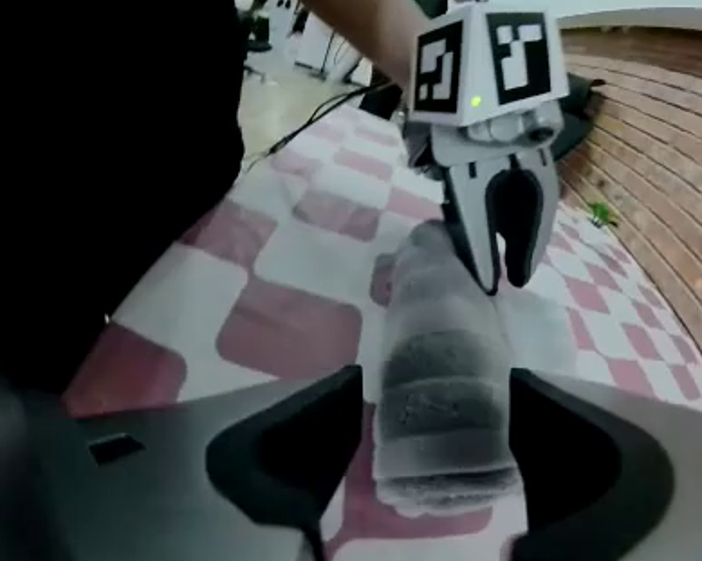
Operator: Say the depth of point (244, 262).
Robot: 21.1 centimeters.
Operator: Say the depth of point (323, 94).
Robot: 316.4 centimeters.
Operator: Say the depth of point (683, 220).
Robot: 31.2 centimeters.
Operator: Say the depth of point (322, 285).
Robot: 21.4 centimeters.
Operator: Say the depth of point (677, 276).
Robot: 32.4 centimeters.
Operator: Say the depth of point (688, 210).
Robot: 29.6 centimeters.
